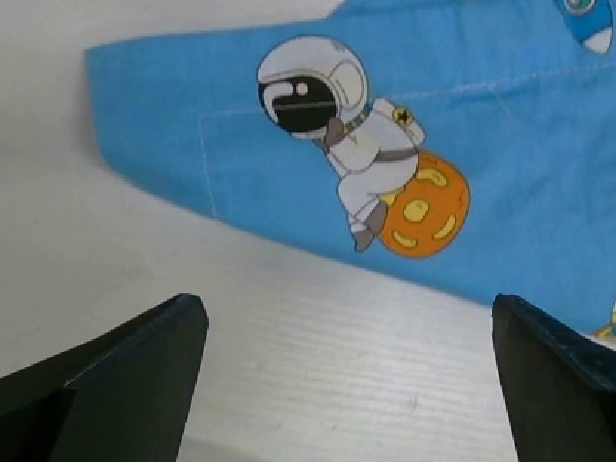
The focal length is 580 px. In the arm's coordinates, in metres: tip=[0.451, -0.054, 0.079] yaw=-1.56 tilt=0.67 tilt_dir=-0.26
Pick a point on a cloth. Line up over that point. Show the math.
Cloth: pixel (567, 107)
Spot straight below the gripper: (319, 255)
Offset right in the image ≈ 0.093 m
Offset up in the image ≈ 0.048 m
Image right, in the arm's axes = (cos(yaw), sin(yaw)) = (cos(-1.56), sin(-1.56)) = (0.011, -1.000)
Image up, in the arm's axes = (-sin(yaw), cos(yaw)) = (1.000, 0.011)
Move = offset right · image right + offset up · image up = 0.093 · (0.011, -1.000) + 0.048 · (1.000, 0.011) = (0.049, -0.092) m
New position = tip + move = (0.451, -0.054) + (0.049, -0.092) = (0.500, -0.146) m
Distance to move = √(0.049² + (-0.092)²) = 0.104 m
Already lined up (within 0.02 m)? 0.104 ≥ 0.02, so no
